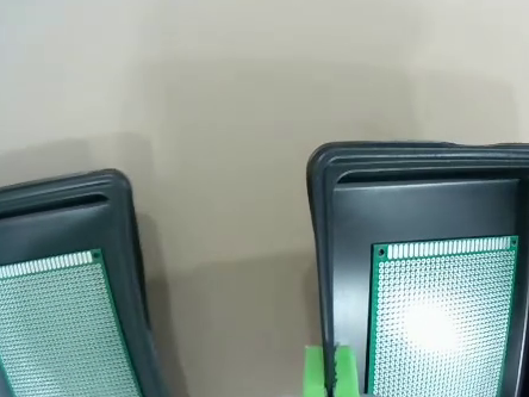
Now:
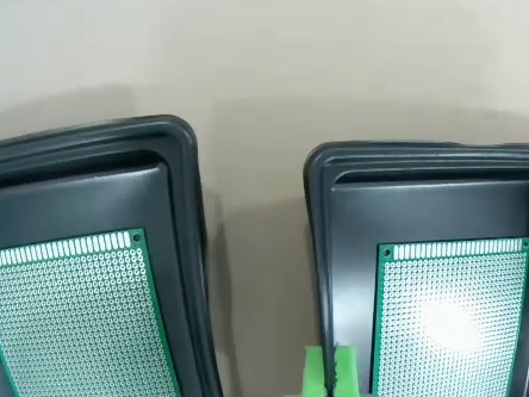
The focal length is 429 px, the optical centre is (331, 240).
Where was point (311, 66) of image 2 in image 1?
[226, 115]
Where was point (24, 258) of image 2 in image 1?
[12, 273]
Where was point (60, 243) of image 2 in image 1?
[39, 261]
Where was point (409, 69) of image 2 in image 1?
[308, 112]
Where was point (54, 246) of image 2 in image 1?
[35, 263]
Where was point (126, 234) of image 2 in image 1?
[89, 253]
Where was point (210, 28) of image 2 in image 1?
[146, 89]
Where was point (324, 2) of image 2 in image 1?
[236, 61]
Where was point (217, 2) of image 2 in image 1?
[151, 67]
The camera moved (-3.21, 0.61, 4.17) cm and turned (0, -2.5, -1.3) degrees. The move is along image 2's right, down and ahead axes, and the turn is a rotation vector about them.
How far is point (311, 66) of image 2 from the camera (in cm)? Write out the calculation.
Same point in image 1: (226, 115)
Lens distortion: too large to triangulate
Depth by eye ≈ 15.2 cm
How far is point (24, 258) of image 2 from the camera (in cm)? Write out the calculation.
Same point in image 1: (12, 273)
Lens distortion: too large to triangulate
Depth by eye ≈ 13.5 cm
